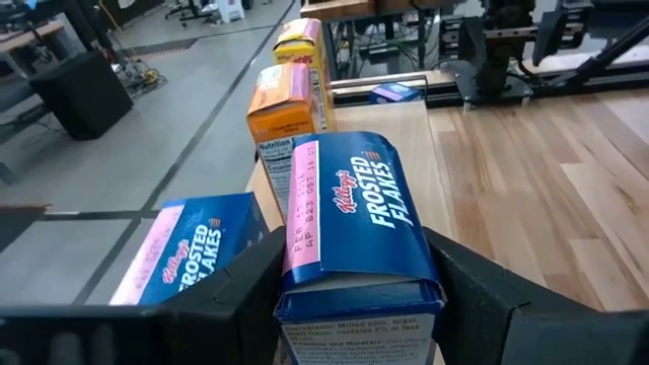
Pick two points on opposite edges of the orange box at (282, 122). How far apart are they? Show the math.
Real span ≈ 11.1 cm
Edge pixels: (282, 64), (282, 214)
Apparent span = 214 - 64 = 150 px
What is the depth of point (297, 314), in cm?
7.7
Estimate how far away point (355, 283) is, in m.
0.078
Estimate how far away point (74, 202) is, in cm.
217.3
